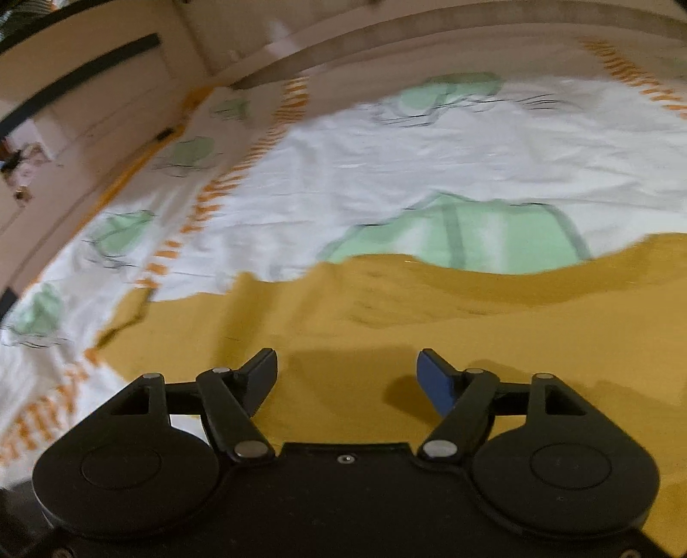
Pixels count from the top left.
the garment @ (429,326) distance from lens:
18 centimeters
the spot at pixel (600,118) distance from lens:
27 centimeters
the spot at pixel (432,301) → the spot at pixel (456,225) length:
7 centimeters
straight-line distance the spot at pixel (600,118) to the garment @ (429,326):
37 centimeters
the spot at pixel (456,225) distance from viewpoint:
23 centimeters
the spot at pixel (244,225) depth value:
39 centimeters
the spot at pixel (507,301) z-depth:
17 centimeters
